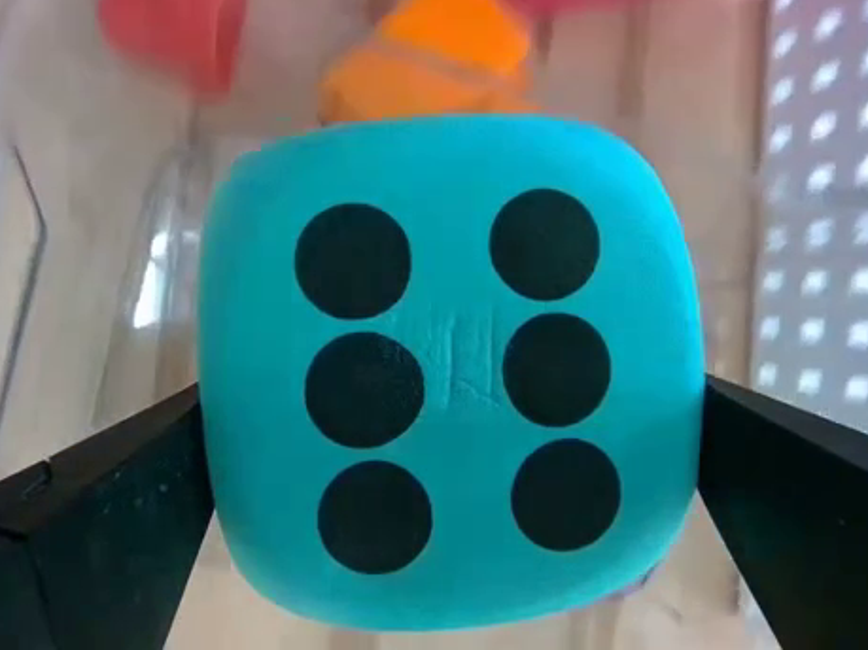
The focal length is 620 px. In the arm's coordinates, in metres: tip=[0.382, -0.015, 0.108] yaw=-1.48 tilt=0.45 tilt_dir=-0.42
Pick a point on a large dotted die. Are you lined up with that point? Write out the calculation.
Large dotted die: pixel (447, 367)
Where the gripper would land: (468, 412)
Offset right in the picture: about -0.009 m
Offset up in the picture: about 0.009 m
Picture right, in the arm's axes = (cos(yaw), sin(yaw)) = (cos(-1.48), sin(-1.48)) = (0.091, -0.996)
Picture up, in the arm's axes = (-sin(yaw), cos(yaw)) = (0.996, 0.091)
Move = offset right * picture right + offset up * picture up = -0.009 * (0.091, -0.996) + 0.009 * (0.996, 0.091) = (0.008, 0.010) m
New position = tip + move = (0.382, -0.015) + (0.008, 0.010) = (0.390, -0.005) m
Distance to move = sqrt(0.008^2 + 0.010^2) = 0.013 m
Lined up (within 0.02 m)? 0.013 < 0.02, so yes
